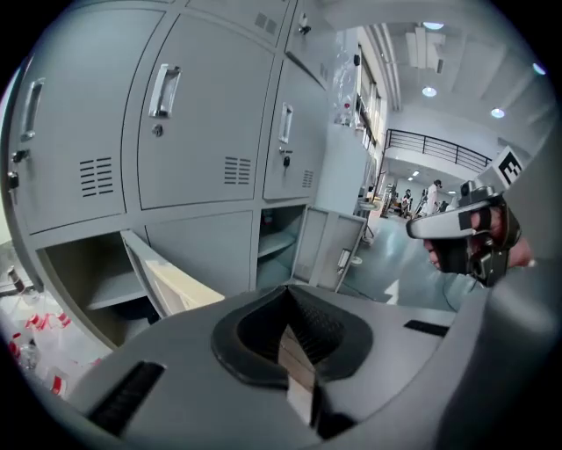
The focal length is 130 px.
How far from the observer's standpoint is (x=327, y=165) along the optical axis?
545 millimetres

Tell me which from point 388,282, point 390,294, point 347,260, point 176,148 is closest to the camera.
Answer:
point 176,148

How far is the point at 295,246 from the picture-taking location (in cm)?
67.4

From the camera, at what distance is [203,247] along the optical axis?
0.987ft

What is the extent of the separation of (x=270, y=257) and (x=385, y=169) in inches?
193.40

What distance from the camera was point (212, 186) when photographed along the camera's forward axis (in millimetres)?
270

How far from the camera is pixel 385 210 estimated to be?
3.304 metres

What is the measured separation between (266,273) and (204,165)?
628 mm

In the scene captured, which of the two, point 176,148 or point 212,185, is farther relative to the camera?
point 212,185

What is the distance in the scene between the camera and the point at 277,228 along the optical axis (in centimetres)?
77.6

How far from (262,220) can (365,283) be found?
1043 mm

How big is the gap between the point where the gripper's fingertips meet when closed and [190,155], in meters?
0.286

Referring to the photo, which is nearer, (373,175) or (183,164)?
(183,164)

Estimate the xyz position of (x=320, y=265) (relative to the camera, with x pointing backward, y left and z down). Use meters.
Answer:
(-0.613, -0.186, 0.205)

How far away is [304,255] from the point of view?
0.648 metres

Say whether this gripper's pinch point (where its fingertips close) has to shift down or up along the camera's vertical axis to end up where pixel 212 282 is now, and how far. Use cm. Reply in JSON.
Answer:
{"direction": "down", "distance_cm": 12.5}

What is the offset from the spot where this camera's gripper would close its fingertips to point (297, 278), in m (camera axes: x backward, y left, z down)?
(-0.592, -0.073, 0.250)

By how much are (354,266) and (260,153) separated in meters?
1.338

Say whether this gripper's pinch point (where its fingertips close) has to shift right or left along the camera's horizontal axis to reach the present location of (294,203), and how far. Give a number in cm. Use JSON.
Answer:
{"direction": "right", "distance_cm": 3.7}

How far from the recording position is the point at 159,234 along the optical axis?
217mm

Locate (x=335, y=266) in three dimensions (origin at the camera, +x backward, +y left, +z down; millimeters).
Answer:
(-588, -252, 205)

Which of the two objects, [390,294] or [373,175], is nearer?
[390,294]

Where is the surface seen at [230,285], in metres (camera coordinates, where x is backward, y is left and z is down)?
(-0.408, 0.176, 0.209)

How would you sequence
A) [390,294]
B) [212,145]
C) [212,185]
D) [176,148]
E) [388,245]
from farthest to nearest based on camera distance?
1. [388,245]
2. [390,294]
3. [212,185]
4. [212,145]
5. [176,148]

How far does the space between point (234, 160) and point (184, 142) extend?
115mm

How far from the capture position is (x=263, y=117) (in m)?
0.284

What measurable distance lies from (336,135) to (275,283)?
2.503 feet
